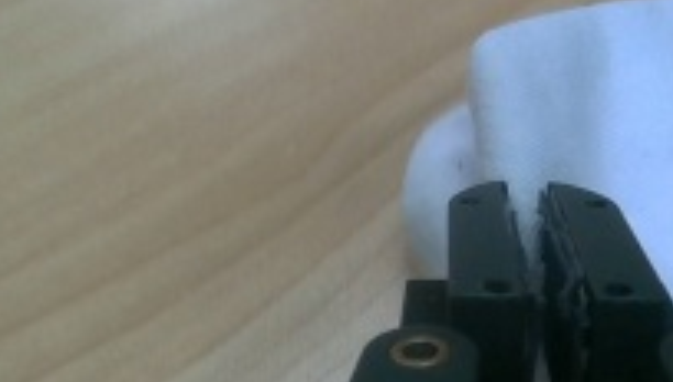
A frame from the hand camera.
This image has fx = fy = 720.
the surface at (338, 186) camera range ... 16.1 centimetres
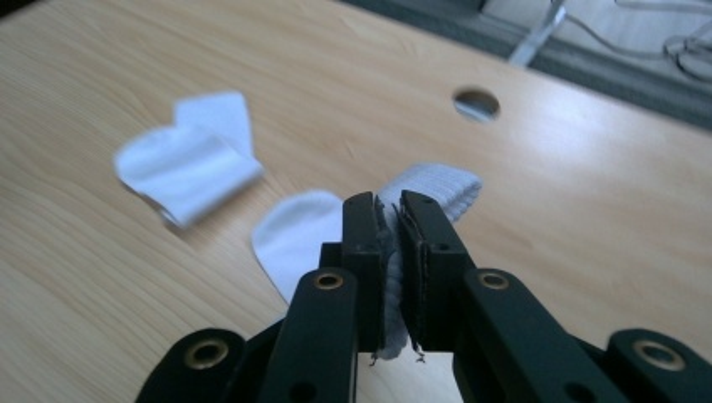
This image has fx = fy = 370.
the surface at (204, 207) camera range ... 29.7 centimetres
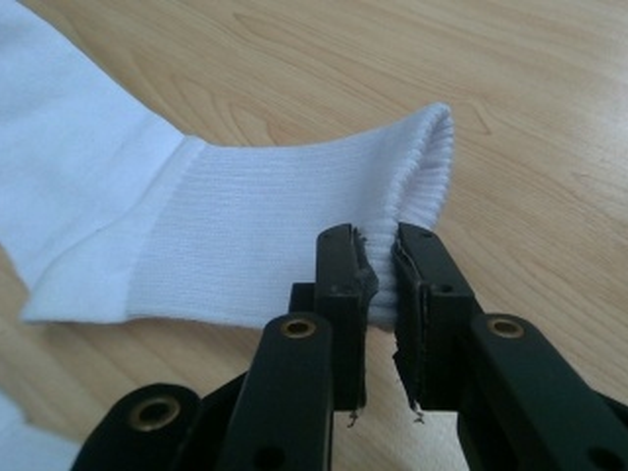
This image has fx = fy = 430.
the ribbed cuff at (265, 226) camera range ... 13.6 centimetres
